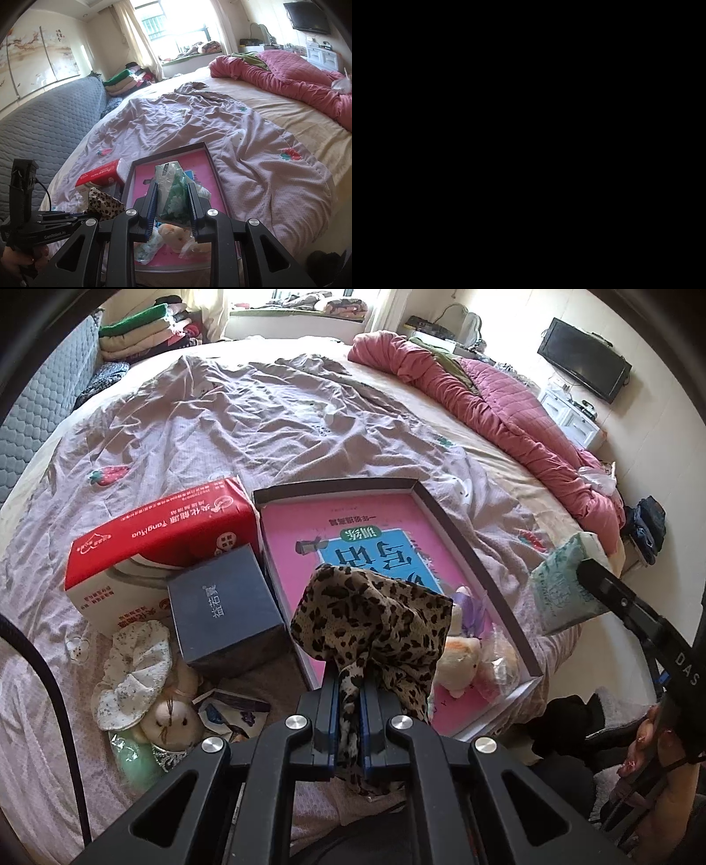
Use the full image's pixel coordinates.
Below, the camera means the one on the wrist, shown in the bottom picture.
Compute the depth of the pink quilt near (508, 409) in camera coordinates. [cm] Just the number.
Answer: 60.5
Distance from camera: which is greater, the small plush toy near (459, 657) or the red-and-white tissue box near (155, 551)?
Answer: small plush toy
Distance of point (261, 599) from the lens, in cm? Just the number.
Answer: 17.8
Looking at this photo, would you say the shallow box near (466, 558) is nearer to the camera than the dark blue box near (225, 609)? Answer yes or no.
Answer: No.
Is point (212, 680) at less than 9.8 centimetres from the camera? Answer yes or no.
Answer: No.
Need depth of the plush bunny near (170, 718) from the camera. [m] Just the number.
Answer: 0.134
